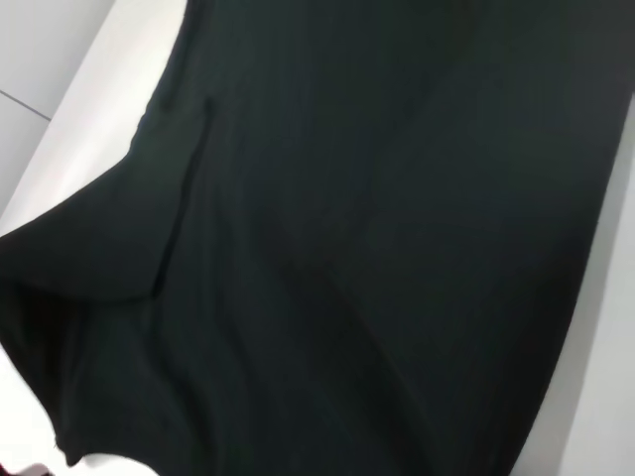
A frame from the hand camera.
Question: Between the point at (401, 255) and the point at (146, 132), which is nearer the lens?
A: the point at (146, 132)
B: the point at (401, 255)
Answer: B

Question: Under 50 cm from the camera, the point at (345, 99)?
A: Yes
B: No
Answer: A

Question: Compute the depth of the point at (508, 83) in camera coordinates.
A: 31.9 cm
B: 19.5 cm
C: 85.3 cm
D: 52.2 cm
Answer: A

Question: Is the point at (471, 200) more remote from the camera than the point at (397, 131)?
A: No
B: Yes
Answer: A

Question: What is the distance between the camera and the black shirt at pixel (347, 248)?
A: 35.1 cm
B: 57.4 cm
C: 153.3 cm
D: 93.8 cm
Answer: A

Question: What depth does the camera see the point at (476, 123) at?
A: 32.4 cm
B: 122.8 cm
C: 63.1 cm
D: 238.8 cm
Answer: A

